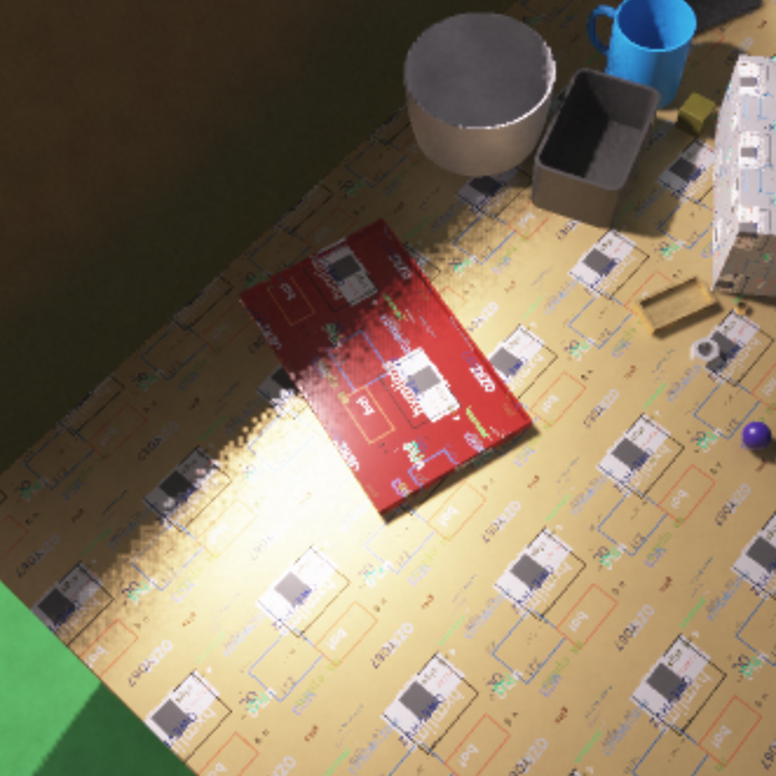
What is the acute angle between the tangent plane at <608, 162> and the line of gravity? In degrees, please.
90°
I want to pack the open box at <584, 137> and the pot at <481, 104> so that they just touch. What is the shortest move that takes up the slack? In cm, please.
1.1 cm
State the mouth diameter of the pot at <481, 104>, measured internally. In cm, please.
16.0 cm
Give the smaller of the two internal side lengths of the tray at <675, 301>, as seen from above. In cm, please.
3.3 cm
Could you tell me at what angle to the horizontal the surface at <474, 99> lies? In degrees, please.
0°
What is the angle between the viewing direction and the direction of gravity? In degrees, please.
27°
